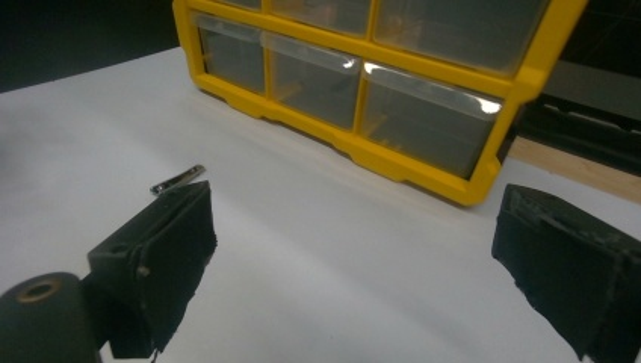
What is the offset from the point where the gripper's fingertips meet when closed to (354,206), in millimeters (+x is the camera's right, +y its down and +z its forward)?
(22, 17, 186)

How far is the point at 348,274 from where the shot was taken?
244 mm

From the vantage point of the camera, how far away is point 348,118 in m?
0.337

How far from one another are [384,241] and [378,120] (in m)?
0.118

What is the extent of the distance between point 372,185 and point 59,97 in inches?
16.51

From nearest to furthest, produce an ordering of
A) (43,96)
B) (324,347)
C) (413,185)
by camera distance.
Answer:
1. (324,347)
2. (413,185)
3. (43,96)

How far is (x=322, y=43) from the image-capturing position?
0.995 feet

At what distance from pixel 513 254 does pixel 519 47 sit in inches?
7.59

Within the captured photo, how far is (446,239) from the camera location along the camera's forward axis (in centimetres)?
27.3

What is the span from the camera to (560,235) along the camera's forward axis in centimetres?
7.0

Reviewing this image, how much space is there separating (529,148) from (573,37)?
1255 mm

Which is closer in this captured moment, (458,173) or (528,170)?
(458,173)

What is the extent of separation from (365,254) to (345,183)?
0.279ft

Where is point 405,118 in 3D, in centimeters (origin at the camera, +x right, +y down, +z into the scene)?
(7.8, -5.6, 29.8)

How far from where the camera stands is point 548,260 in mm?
73

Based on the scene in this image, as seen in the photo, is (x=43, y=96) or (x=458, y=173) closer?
(x=458, y=173)

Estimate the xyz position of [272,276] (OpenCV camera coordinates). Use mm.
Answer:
(-34, 69, 240)

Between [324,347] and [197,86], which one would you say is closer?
[324,347]

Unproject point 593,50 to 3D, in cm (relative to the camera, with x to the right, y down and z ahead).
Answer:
(106.2, -50.6, 126.8)

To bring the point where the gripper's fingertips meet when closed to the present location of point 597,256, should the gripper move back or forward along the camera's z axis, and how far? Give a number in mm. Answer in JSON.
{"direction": "back", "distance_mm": 50}

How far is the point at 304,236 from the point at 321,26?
0.631ft

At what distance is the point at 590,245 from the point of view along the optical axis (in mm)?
63

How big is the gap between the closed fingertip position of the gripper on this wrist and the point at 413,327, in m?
0.146

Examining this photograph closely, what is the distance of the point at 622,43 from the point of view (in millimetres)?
1211

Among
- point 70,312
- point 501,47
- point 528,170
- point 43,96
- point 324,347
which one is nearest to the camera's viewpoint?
point 70,312

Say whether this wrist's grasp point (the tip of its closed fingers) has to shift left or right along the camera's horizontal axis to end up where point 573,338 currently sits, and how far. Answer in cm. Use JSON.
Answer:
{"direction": "right", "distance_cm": 4.4}

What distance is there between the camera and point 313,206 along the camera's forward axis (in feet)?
0.970
